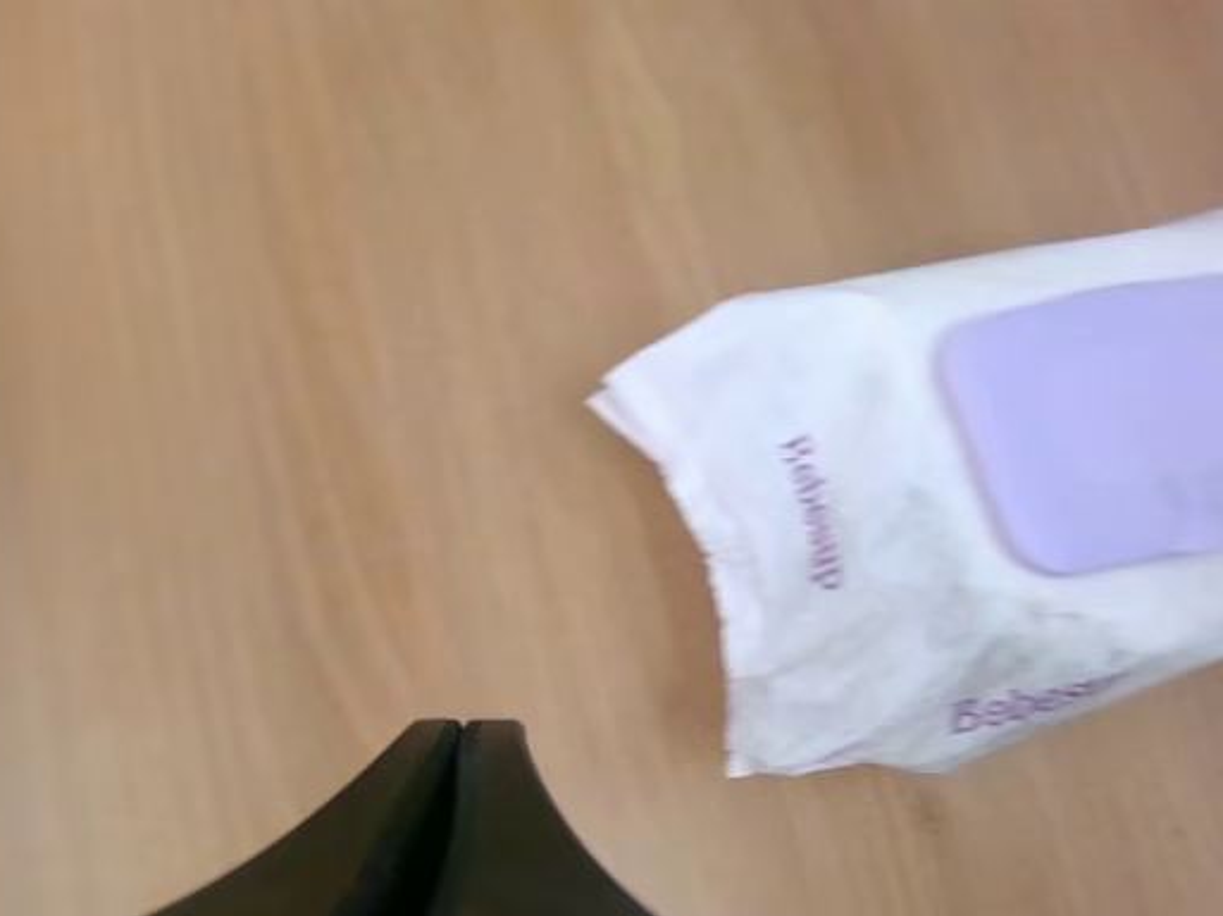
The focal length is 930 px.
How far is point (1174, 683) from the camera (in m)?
0.29
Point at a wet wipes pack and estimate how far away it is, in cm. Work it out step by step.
Position in the image: (849, 573)
Edges: (936, 266), (1021, 738)
Size in pixels = √((1021 - 936)² + (738 - 266)²) = 480 px
Actual size ≈ 12.1 cm
Depth = focal length · actual size / size in pixels = 930 · 12.1 / 480 = 23.4 cm
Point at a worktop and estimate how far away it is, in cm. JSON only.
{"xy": [137, 356], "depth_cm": 26.4}
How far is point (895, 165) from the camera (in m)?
0.32
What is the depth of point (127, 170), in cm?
27.6
